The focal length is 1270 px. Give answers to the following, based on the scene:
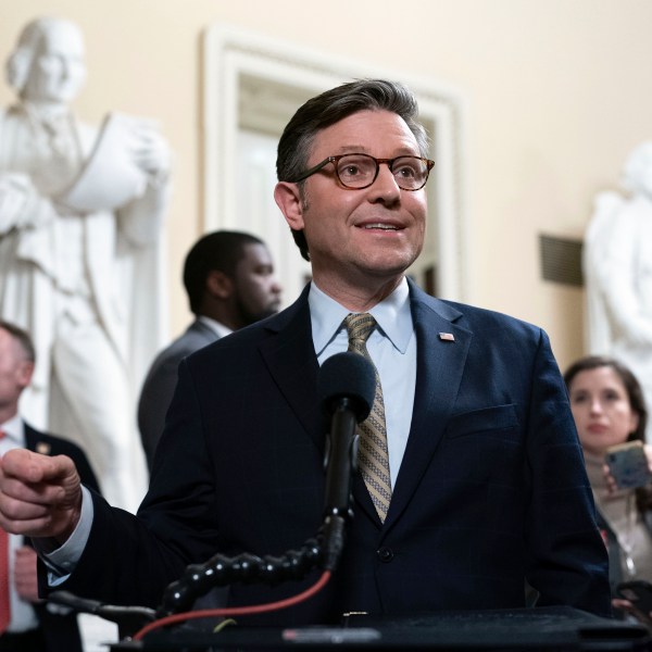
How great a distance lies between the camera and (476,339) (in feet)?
7.00

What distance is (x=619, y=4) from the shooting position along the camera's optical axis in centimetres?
955

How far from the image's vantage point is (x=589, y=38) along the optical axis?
30.7ft

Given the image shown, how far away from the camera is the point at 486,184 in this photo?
8.60m

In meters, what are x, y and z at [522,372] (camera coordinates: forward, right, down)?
(2.07, 0.32, 0.08)

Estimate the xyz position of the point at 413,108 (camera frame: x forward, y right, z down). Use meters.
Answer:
(2.21, 0.15, -0.38)

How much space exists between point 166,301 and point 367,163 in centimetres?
443

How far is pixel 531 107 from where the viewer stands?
895 centimetres

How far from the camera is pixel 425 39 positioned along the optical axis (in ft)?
28.1

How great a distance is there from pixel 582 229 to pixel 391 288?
7.00 metres

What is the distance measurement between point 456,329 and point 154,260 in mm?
4431

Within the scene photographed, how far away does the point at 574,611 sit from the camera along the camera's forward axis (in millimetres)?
1396

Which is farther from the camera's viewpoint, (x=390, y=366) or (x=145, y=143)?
(x=145, y=143)

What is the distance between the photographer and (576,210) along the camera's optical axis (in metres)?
8.93

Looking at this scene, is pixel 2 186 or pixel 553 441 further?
pixel 2 186

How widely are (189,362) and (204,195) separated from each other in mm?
5157

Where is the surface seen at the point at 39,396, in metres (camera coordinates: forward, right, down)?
(5.82, -1.32, 0.32)

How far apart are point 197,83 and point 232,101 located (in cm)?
23

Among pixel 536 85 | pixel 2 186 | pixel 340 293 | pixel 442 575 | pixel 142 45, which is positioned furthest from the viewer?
pixel 536 85

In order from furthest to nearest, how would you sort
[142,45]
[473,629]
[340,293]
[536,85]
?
[536,85], [142,45], [340,293], [473,629]

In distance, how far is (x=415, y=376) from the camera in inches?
80.7

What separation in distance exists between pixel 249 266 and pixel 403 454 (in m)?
2.18

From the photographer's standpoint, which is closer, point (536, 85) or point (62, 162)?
point (62, 162)
